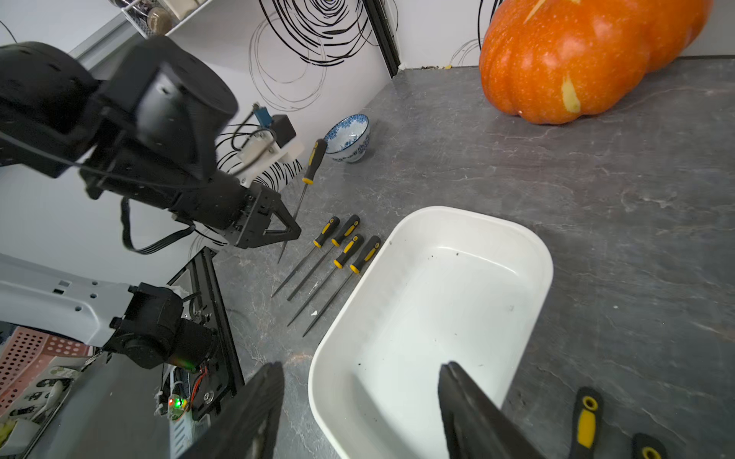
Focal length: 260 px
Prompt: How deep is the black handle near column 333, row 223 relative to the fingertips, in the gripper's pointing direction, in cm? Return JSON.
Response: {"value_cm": 35.7}

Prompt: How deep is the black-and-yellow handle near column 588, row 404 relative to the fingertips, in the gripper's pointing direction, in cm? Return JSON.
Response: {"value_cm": 6.1}

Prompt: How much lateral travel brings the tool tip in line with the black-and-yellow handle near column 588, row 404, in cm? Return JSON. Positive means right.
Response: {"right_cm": 17.8}

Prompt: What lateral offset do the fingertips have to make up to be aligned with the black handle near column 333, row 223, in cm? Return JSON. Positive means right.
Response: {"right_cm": -5.3}

